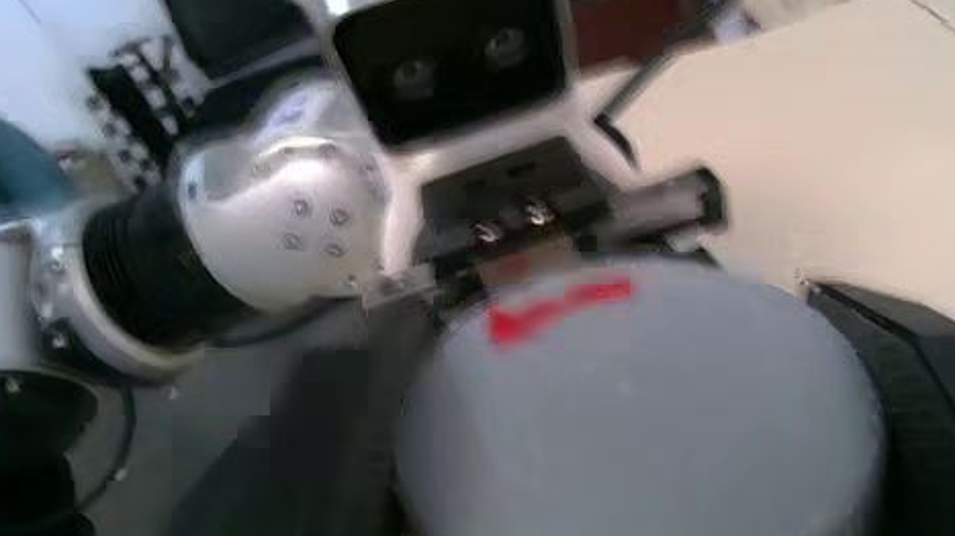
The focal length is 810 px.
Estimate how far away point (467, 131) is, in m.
0.17
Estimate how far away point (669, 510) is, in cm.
6.9
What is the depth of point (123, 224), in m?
0.25
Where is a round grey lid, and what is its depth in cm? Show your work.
Position in the image: (639, 455)
Endpoints: (402, 430), (872, 492)
Apparent size = √((872 − 402)² + (492 − 430)²) = 474 px
Physical size ≈ 4.5 cm
Depth = focal length × physical size ÷ apparent size = 810 × 4.5 ÷ 474 = 7.7 cm
